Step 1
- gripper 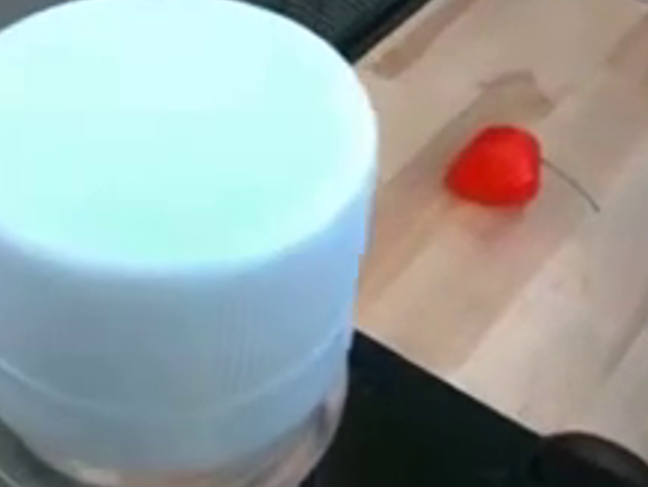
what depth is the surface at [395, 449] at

approx. 8.5 cm

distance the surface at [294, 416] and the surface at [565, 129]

approx. 47.6 cm

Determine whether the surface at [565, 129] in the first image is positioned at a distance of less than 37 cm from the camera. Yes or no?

no

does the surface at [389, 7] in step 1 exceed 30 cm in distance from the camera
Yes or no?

yes

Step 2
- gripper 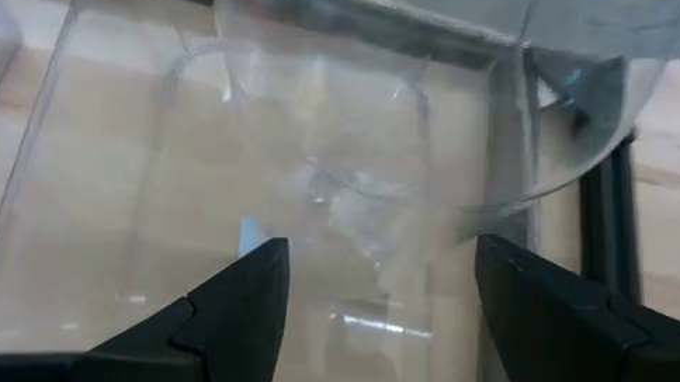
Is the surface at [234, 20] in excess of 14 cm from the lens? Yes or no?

yes

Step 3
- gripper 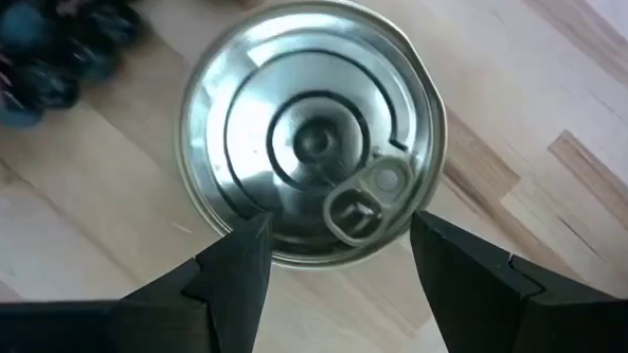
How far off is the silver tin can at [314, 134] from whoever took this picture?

approx. 13.8 cm

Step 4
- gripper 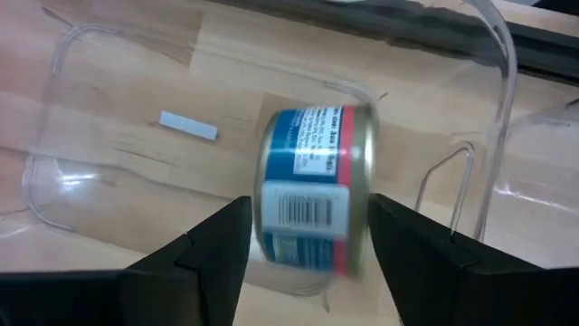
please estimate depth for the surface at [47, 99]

approx. 20.8 cm

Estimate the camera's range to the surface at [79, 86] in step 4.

approx. 20.6 cm

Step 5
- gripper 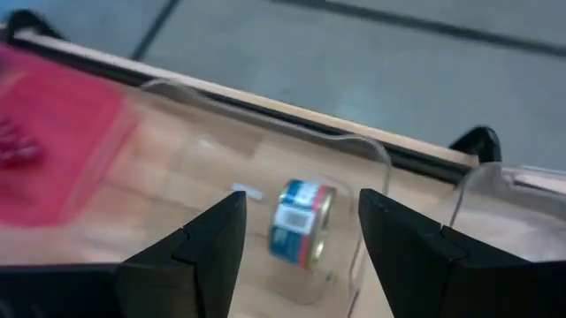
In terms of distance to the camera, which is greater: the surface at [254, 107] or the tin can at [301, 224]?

the surface at [254, 107]

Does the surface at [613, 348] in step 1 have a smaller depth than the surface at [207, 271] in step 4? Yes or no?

no

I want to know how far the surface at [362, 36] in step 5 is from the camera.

approx. 147.0 cm

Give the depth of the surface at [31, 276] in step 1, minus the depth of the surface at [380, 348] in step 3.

-10.3 cm

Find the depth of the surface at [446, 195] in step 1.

approx. 48.9 cm

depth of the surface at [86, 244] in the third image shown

approx. 16.0 cm

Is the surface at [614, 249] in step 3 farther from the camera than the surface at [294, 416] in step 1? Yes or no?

yes

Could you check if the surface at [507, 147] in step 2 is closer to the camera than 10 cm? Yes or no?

no

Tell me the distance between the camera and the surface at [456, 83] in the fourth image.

approx. 19.3 cm

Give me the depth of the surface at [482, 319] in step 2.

approx. 22.6 cm

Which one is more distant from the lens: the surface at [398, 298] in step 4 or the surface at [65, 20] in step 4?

the surface at [65, 20] in step 4

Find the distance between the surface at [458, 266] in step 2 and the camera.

approx. 23.3 cm

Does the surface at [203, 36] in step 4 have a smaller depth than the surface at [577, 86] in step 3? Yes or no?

no

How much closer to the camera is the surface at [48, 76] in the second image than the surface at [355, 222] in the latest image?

8.8 cm

